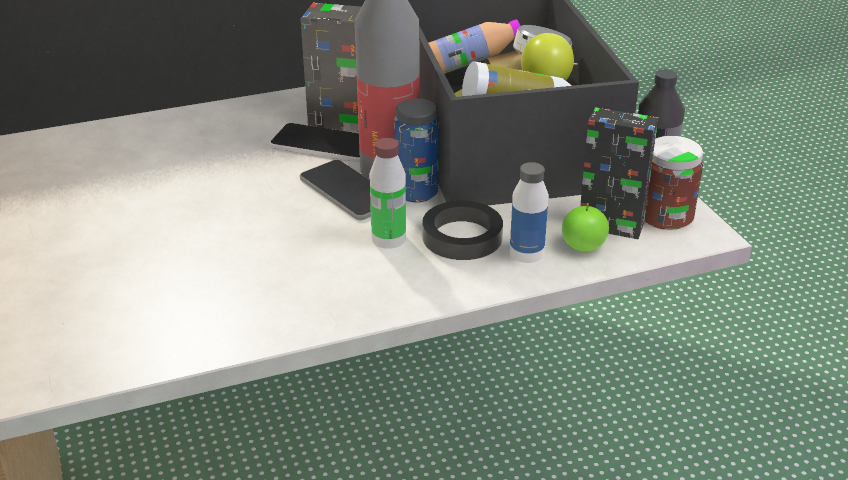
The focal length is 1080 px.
Could you tell me the width of the roll of tape at (x=462, y=245) in feet?
It measures about 0.3 ft.

How far are the bottle at (x=388, y=196) and the roll of tape at (x=462, y=245) from each other in feet?
Around 0.4 ft, point to point.

How far off is the bottle at (x=388, y=196) from whoever took this picture in feet?
It's 4.5 ft away.

i wonder if the bottle at (x=388, y=196) is wider than 0.3 ft
No.

